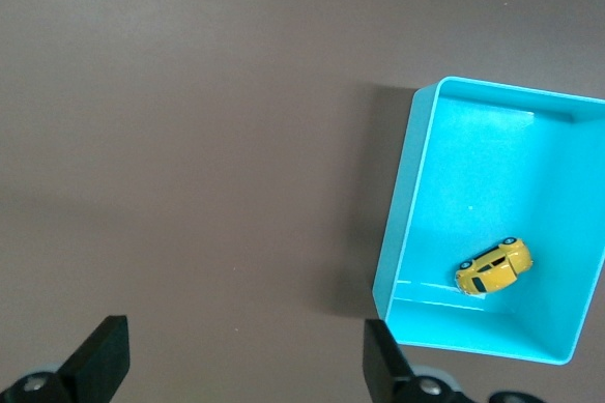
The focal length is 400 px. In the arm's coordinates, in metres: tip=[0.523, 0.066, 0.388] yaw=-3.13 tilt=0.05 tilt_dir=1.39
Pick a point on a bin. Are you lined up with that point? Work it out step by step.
Bin: at (398, 222)
Where the gripper would land: (268, 177)
Error right in the picture: about 0.162 m
Error up in the picture: about -0.048 m
Picture right, in the arm's axes = (cos(yaw), sin(yaw)) = (cos(-3.13), sin(-3.13)) = (-1.000, -0.012)
Picture up, in the arm's axes = (-sin(yaw), cos(yaw)) = (0.012, -1.000)
Move = error right * picture right + error up * picture up = 0.162 * (-1.000, -0.012) + (-0.048) * (0.012, -1.000) = (-0.163, 0.046) m
Goal = tip + move = (0.523, 0.066) + (-0.163, 0.046) = (0.360, 0.112) m
Length of the move = sqrt((-0.163)^2 + 0.046^2) = 0.169 m
Lined up (within 0.02 m)? 0.169 >= 0.02, so no
